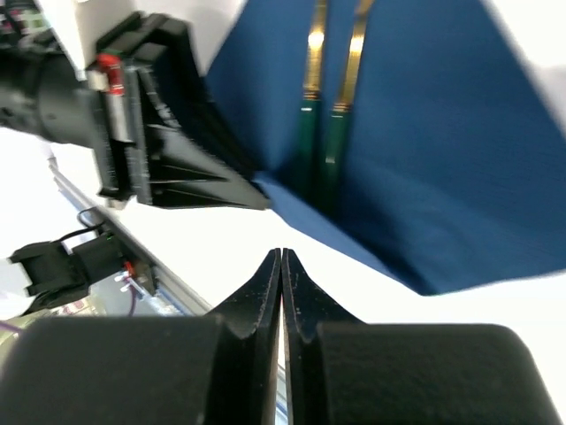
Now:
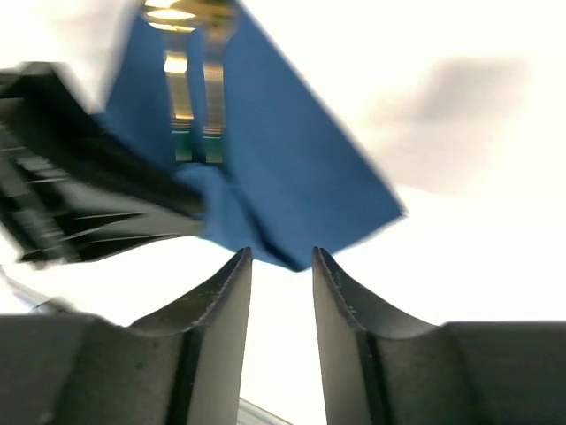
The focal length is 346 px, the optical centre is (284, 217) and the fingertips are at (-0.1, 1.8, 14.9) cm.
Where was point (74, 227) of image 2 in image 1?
[161, 174]
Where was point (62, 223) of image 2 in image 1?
[151, 167]
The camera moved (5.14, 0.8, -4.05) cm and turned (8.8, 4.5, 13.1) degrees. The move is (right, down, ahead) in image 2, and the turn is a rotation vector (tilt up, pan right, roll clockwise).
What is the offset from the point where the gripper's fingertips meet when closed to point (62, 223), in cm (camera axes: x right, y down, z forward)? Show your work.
Same point in image 1: (151, 167)
Lens distortion: small
Without the rotation = (151, 167) rotated by (-8.8, -4.5, -13.1) degrees = (117, 255)
Disparity in x = 117 − 62 = 55 px
Pixels from centre = 117 − 284 = -167 px
Depth = (focal length × move right − pixels from centre × move ahead) ÷ disparity = (346 × 5.14 − (-167) × (-4.05)) ÷ 55 = (1778.44 − 676.35) ÷ 55 = 1102.09 ÷ 55 = 20.0 cm
Right of the camera ≈ -13.0 cm
Down from the camera ≈ 0.4 cm
Offset = (right, down, depth) − fingertips = (-13.0, 0.4, 20.0) − (-0.1, 1.8, 14.9) = (-12.9, -1.4, 5.1) cm
Between the fingers? no
